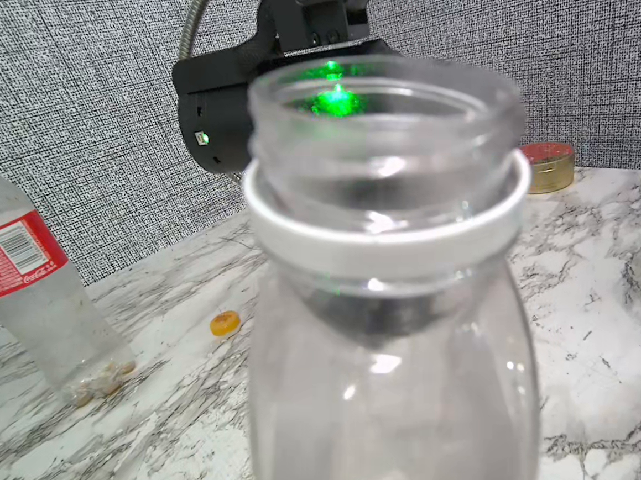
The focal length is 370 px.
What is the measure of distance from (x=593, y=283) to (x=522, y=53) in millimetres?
423

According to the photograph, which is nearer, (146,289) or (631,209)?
(631,209)

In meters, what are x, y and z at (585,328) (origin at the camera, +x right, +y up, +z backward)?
(0.215, -0.068, -0.264)

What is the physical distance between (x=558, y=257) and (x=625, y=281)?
0.07 meters

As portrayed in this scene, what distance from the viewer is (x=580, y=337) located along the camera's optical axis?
0.847 ft

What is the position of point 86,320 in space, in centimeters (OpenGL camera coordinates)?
(-19.8, -6.6, -37.3)

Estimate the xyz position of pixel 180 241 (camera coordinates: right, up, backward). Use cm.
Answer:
(-22.4, -0.4, -68.4)

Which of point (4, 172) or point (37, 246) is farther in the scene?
point (4, 172)

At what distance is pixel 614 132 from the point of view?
0.50 meters

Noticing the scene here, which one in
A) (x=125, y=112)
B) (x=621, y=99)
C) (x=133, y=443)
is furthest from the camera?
(x=125, y=112)

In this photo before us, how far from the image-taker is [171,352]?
0.41 m

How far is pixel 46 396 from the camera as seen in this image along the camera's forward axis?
41.7 centimetres

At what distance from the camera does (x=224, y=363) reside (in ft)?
1.21

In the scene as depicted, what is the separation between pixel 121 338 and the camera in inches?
15.89

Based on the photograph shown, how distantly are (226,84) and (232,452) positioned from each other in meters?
0.23

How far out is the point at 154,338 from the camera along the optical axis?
0.45 m

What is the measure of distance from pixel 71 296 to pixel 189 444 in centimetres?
16.0

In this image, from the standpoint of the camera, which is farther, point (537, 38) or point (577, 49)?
point (537, 38)

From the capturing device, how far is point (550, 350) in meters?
0.26

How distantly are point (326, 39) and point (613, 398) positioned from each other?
0.27 meters

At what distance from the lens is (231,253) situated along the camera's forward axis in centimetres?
58.1

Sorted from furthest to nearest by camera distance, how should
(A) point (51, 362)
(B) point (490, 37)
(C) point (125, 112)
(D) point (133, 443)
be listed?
(C) point (125, 112), (B) point (490, 37), (A) point (51, 362), (D) point (133, 443)

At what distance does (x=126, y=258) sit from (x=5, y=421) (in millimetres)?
336
